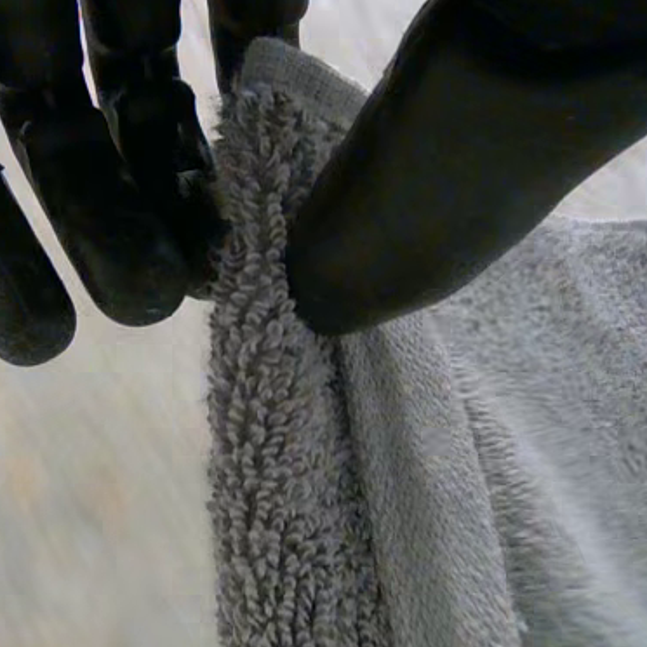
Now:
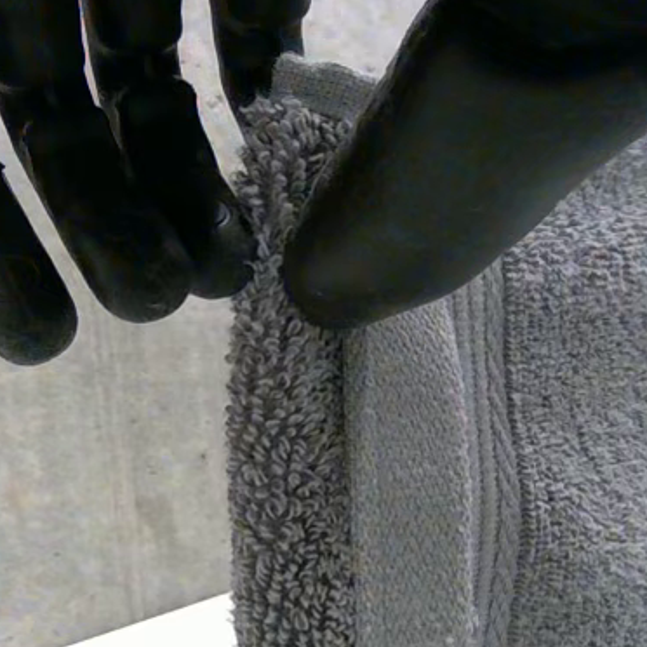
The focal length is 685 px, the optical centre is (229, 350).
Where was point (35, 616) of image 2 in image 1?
out of view
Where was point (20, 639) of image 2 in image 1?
out of view
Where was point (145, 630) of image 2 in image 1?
out of view
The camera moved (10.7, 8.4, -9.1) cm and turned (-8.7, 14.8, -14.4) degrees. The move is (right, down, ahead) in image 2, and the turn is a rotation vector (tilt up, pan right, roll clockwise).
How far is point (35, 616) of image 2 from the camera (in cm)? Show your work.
Same point in image 1: out of view, so can't triangulate
Depth: about 64.1 cm
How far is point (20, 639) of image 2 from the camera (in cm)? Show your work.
Same point in image 1: out of view, so can't triangulate
Depth: about 63.1 cm
